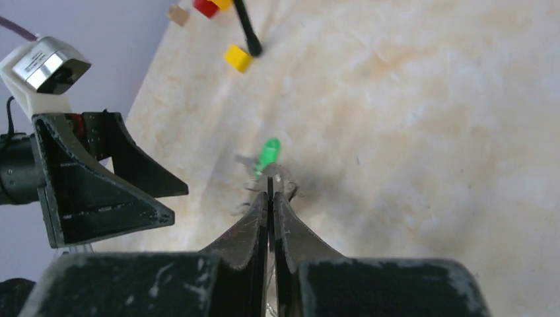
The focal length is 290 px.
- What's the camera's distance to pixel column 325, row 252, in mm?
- Depth: 76 millimeters.
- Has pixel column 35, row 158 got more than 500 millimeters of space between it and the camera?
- Nope.
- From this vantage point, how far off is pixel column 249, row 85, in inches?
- 14.7 inches.
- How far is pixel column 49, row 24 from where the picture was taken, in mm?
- Pixel column 49, row 24 sits about 554 millimeters away.
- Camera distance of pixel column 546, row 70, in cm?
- That's 17.4 centimeters.
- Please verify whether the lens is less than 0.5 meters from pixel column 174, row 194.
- Yep.
